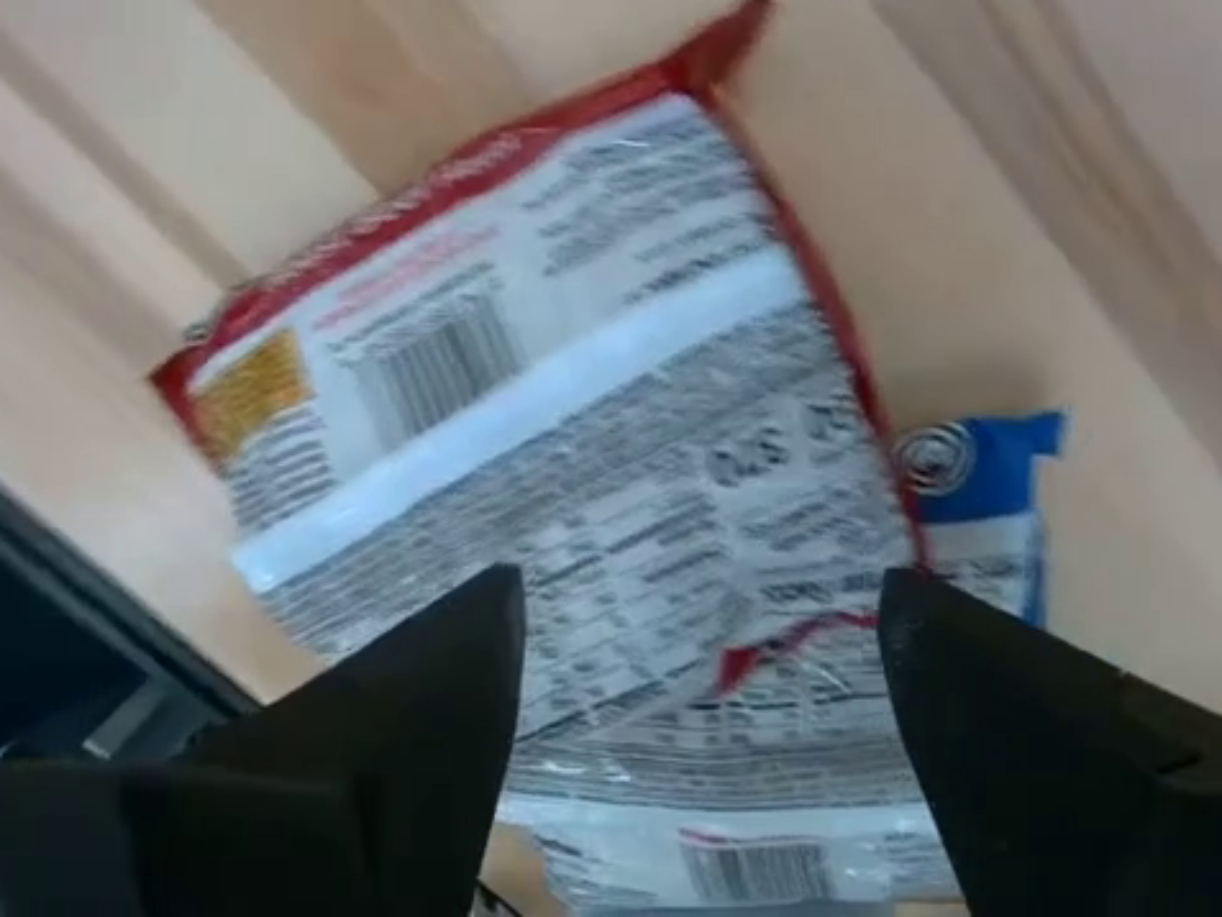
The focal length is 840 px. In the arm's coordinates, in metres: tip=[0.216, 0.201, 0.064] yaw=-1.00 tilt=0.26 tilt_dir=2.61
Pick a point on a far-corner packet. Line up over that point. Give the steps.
Far-corner packet: at (534, 380)
Where the gripper would land: (715, 596)
Gap right in the picture ≈ -0.024 m
Gap up in the picture ≈ 0.029 m
Picture right, in the arm's axes = (cos(yaw), sin(yaw)) = (cos(-1.00), sin(-1.00)) = (0.540, -0.841)
Picture up, in the arm's axes = (-sin(yaw), cos(yaw)) = (0.841, 0.540)
Move = gap right · picture right + gap up · picture up = -0.024 · (0.540, -0.841) + 0.029 · (0.841, 0.540) = (0.011, 0.036) m
Goal = tip + move = (0.216, 0.201) + (0.011, 0.036) = (0.227, 0.237) m
Length of the move = √(0.011² + 0.036²) = 0.038 m
Lined up already (within 0.02 m)? 0.038 ≥ 0.02, so no
